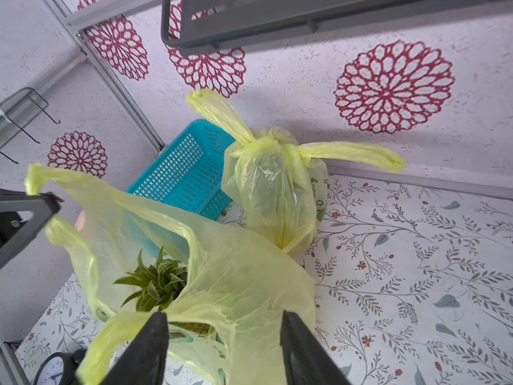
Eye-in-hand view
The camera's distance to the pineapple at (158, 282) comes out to 33.2 cm.
